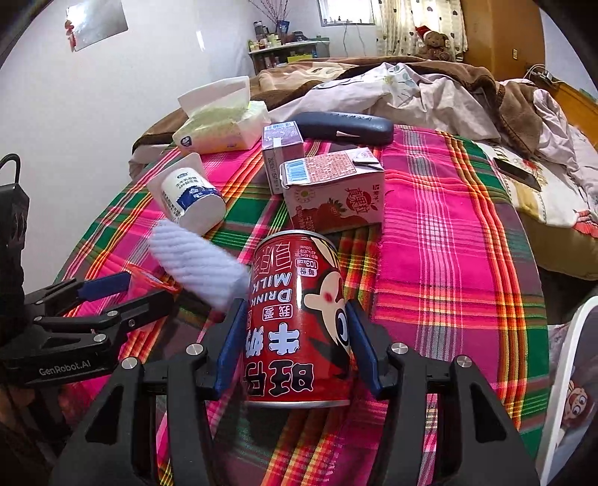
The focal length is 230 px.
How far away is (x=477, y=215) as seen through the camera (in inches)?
6.29

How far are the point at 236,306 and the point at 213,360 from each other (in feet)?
0.116

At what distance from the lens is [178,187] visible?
0.585 feet

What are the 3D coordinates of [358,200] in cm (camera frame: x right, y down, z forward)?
(4.6, -3.4, 15.4)

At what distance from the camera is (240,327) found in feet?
0.318

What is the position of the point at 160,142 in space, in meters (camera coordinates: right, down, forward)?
(-0.368, -0.296, 0.519)

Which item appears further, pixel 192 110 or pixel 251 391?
pixel 192 110

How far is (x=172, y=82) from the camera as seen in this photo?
1097mm

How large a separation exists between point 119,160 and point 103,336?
1.380m

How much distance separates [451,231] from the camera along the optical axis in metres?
0.156

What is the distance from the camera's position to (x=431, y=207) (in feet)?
0.575

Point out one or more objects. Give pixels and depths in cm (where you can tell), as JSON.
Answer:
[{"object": "rumpled brown blanket", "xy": [467, 78]}, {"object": "teddy bear", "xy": [435, 45]}, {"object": "dark blue case", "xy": [347, 127], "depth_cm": 25.5}, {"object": "pink strawberry carton", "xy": [332, 194], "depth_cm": 15.0}, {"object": "plaid cloth", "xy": [448, 243], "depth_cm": 15.0}, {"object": "red milk can", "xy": [299, 317], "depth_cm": 9.0}]

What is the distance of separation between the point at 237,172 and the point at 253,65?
2312 millimetres

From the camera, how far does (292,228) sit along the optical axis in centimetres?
18.7

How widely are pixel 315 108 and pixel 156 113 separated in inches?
50.13

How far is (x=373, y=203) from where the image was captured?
0.157 meters

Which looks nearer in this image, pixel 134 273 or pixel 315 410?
pixel 315 410

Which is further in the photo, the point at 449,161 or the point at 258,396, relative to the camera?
the point at 449,161
